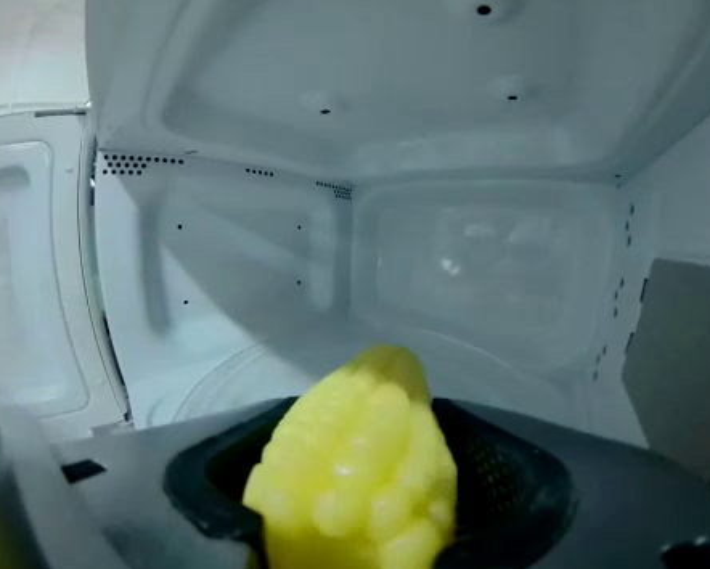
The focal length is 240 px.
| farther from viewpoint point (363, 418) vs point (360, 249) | point (360, 249) |
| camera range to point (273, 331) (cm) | 24.0 |
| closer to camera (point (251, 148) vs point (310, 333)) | point (251, 148) |
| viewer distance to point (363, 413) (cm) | 8.5 |
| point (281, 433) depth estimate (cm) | 7.7 |
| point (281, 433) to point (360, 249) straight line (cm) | 23.8 |
